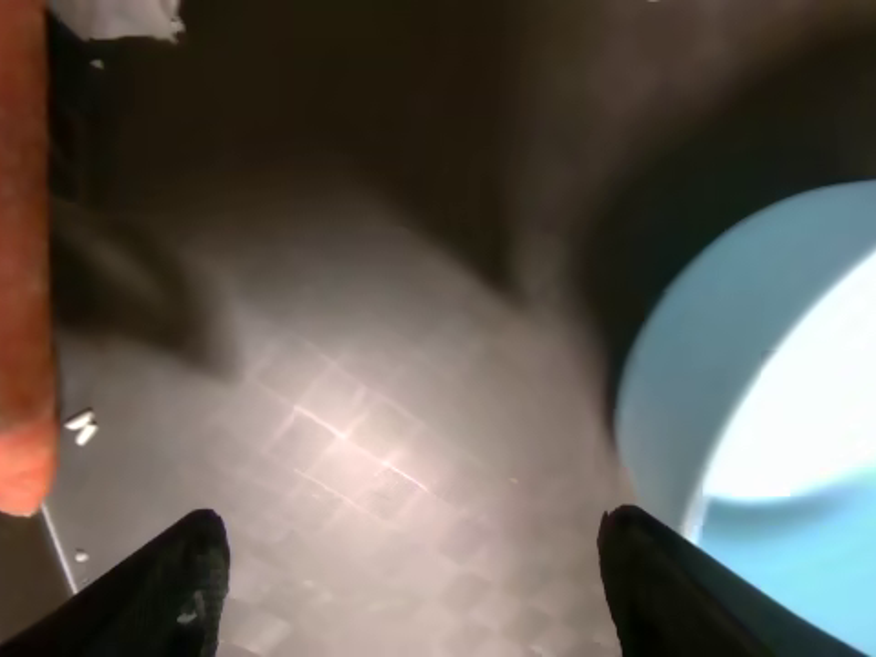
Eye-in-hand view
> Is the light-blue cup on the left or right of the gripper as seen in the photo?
Right
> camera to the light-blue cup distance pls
Approx. 6.2 inches
